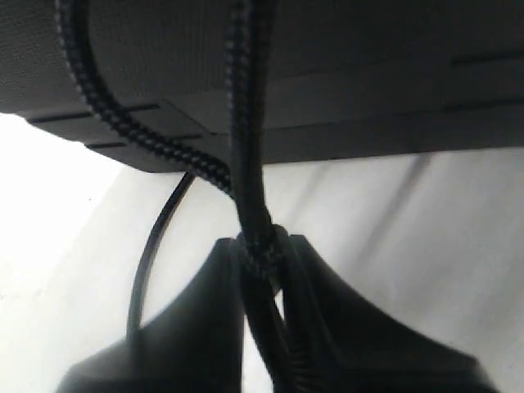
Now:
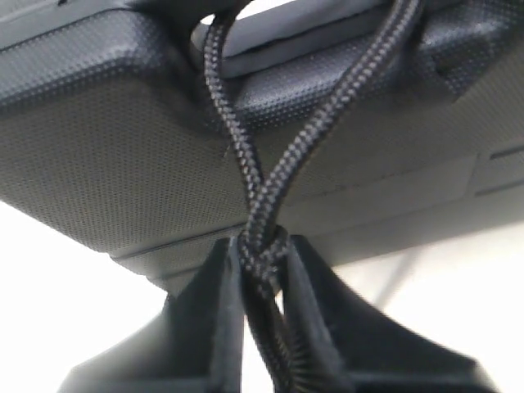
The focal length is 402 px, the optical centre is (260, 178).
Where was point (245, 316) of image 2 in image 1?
moved
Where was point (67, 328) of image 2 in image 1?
[61, 276]
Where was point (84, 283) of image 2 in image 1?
[71, 229]
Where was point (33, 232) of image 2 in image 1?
[12, 183]
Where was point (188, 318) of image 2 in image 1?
on the gripper
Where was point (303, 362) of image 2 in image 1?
on the gripper
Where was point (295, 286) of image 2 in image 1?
on the gripper
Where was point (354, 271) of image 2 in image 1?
[358, 174]
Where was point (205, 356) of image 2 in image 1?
on the gripper
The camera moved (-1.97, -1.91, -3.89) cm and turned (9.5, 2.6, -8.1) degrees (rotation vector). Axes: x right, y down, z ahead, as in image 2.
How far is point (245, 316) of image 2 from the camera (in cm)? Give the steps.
Same point in image 1: it moved, so can't triangulate
Depth ≈ 10.9 cm
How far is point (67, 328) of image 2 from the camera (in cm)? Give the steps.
Same point in image 1: (61, 276)
Lens distortion: small
Without the rotation = (61, 276) rotated by (-9.5, -2.6, 8.1) degrees = (9, 320)
Parallax in x = 9 − 67 = -58 px
Pixels from centre = 9 − 260 = -251 px
Depth = (focal length × move right − pixels from centre × move ahead) ÷ parallax = (402 × (-1.97) − (-251) × (-3.89)) ÷ (-58) = (-791.94 − 976.39) ÷ (-58) = -1768.33 ÷ (-58) = 30.5 cm
